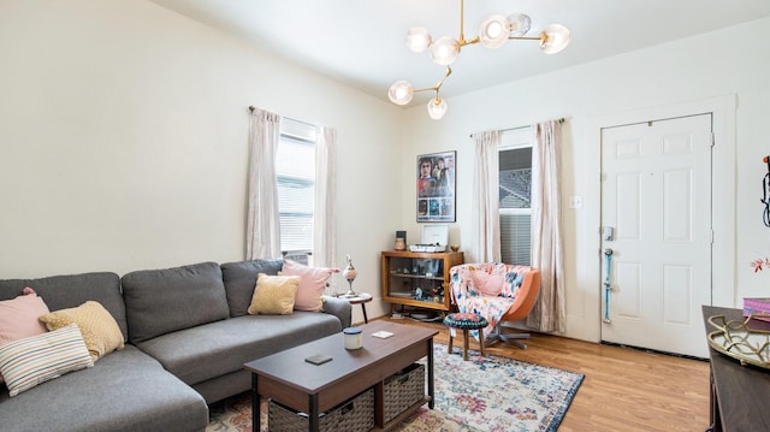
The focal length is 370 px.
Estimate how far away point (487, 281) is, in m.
4.04
